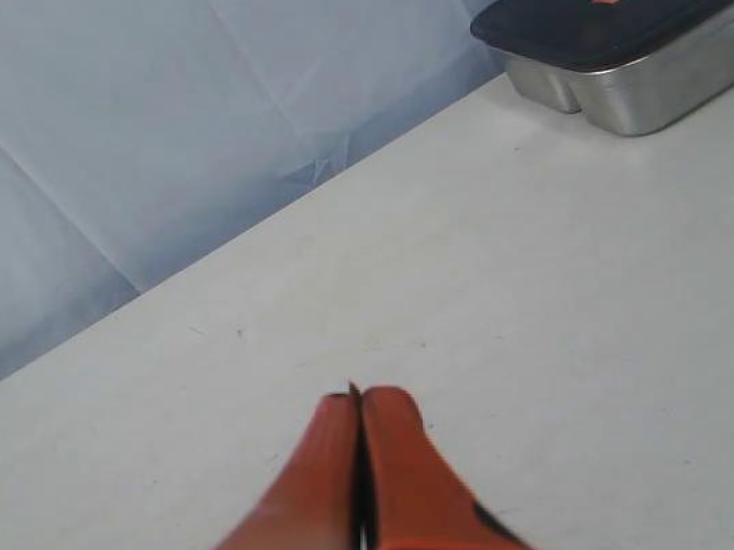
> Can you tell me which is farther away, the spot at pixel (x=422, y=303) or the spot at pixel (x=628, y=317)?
spot at pixel (x=422, y=303)
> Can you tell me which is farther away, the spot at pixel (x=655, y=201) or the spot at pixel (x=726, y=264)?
spot at pixel (x=655, y=201)
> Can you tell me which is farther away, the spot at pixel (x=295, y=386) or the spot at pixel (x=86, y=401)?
spot at pixel (x=86, y=401)
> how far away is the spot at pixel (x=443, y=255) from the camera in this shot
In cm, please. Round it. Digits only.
51
